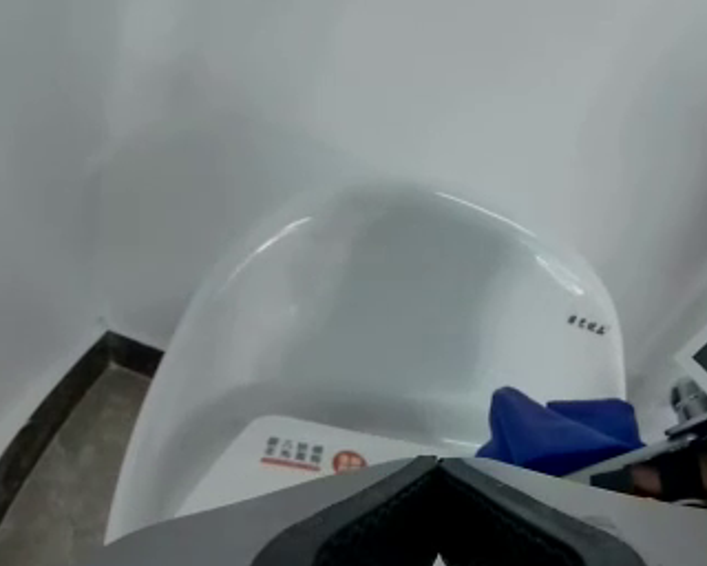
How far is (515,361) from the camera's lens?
262 millimetres

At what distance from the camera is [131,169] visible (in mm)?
536

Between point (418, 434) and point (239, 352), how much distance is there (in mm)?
149

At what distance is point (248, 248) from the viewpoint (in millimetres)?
207

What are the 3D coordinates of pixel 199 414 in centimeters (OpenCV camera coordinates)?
(-9.4, 7.7, 19.1)

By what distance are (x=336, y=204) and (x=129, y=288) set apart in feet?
1.98

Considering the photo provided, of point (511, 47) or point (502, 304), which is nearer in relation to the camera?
point (502, 304)

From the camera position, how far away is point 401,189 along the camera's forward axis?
0.23 m

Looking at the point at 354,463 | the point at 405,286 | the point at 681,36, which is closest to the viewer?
the point at 354,463

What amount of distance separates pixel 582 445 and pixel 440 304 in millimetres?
140

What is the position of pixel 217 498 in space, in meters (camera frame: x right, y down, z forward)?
(-0.079, 0.116, 0.164)

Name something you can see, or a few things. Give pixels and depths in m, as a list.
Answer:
- lid [270, 463]: 0.185 m
- cloth [568, 425]: 0.158 m

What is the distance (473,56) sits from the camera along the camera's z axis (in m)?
0.42

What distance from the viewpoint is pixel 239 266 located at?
205 mm

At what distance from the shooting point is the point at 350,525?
6.6 cm

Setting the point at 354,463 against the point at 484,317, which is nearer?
the point at 354,463

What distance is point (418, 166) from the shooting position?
1.647 ft

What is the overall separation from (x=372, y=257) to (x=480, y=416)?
0.17 meters
